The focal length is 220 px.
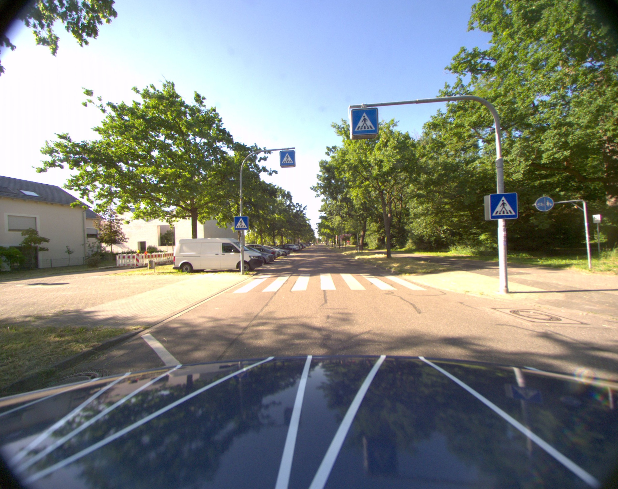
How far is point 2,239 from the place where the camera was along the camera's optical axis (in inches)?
780

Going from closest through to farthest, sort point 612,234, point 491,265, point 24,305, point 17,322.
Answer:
point 17,322, point 24,305, point 491,265, point 612,234

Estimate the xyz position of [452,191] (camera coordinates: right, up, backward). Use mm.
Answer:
(11474, 4449, -17518)

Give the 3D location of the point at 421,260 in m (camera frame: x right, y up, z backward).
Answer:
(8.84, -1.05, -17.30)

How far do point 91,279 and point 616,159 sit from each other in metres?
31.7

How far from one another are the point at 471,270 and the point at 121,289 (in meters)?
16.4

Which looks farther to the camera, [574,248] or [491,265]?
[574,248]

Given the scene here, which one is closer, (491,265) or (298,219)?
(491,265)

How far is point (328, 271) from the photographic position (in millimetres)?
12611

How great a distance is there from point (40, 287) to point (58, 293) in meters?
2.70

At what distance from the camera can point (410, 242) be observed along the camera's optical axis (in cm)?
3009

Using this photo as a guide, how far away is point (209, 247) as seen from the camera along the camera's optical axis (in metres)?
12.8

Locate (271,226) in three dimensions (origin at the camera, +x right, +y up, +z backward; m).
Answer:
(-8.65, 4.57, -48.14)

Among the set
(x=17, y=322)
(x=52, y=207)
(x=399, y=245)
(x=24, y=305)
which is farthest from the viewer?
(x=399, y=245)

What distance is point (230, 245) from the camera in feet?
41.7

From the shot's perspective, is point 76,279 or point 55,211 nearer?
point 76,279

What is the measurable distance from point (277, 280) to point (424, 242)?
73.4ft

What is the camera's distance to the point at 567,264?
10807 millimetres

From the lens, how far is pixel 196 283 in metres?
10.0

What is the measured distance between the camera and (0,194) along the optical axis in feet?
64.9

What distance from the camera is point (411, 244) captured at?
3127 centimetres

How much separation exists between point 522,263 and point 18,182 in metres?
45.4

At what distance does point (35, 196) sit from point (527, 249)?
4565 cm
